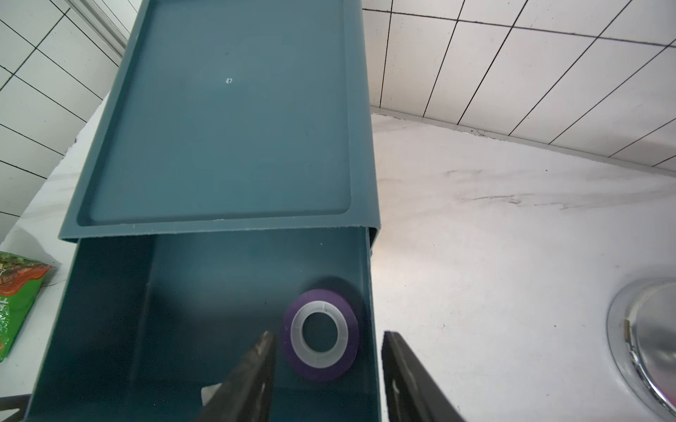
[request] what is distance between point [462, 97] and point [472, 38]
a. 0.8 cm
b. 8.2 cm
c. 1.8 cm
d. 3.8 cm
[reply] b
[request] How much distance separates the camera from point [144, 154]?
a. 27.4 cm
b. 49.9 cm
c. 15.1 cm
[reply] c
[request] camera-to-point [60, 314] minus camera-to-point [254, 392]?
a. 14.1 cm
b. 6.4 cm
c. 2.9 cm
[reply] b
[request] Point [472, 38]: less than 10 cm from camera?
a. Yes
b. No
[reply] b
